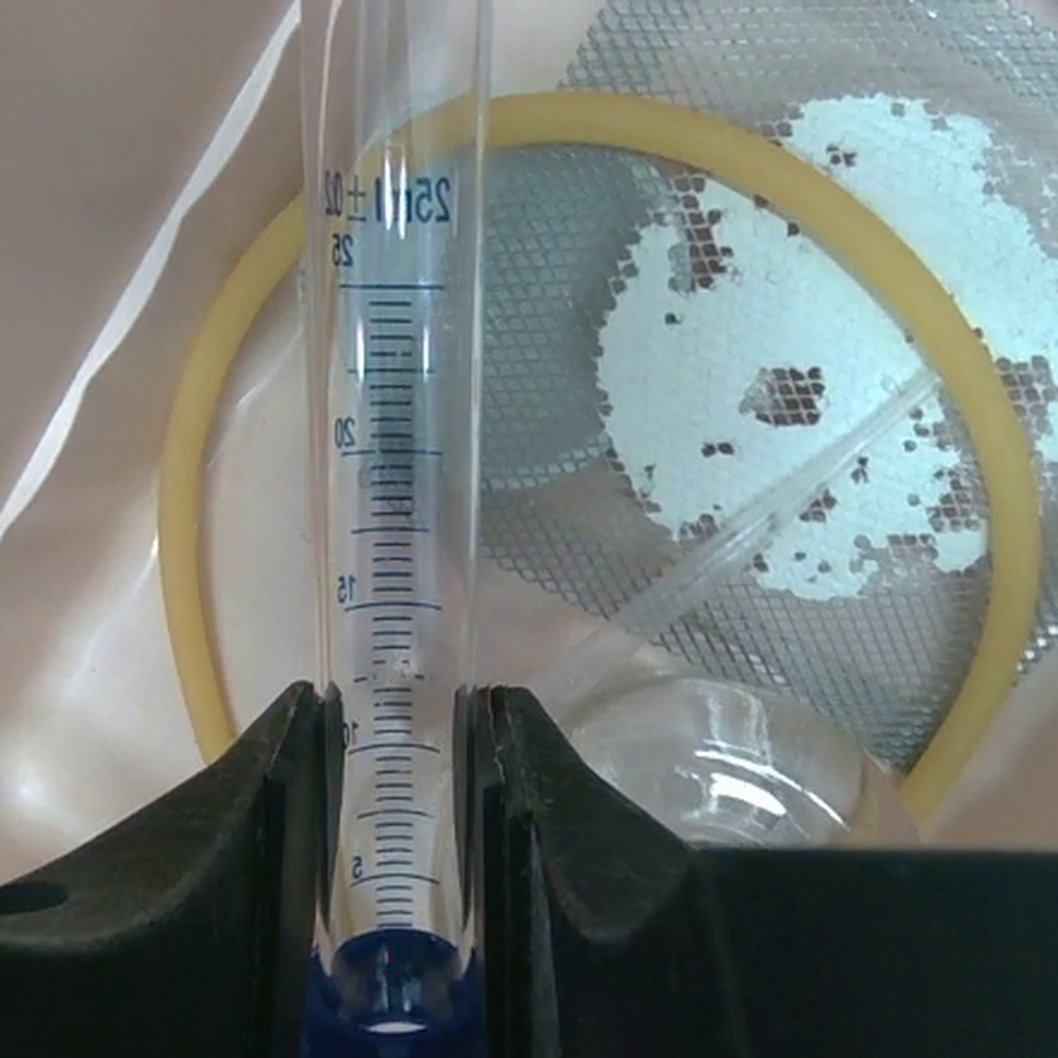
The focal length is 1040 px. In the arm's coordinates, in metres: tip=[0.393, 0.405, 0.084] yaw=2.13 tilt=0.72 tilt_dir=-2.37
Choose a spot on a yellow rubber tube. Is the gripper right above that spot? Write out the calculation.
Yellow rubber tube: pixel (618, 120)
Where the gripper would land: (403, 704)
Error right in the picture ≈ 0.028 m
Error up in the picture ≈ 0.086 m
Picture right, in the arm's axes = (cos(yaw), sin(yaw)) = (cos(2.13), sin(2.13)) = (-0.531, 0.848)
Picture up, in the arm's axes = (-sin(yaw), cos(yaw)) = (-0.848, -0.531)
Move = error right · picture right + error up · picture up = 0.028 · (-0.531, 0.848) + 0.086 · (-0.848, -0.531) = (-0.088, -0.022) m
New position = tip + move = (0.393, 0.405) + (-0.088, -0.022) = (0.305, 0.383) m
Length of the move = √((-0.088)² + (-0.022)²) = 0.091 m
Lined up (within 0.02 m)? 0.091 ≥ 0.02, so no
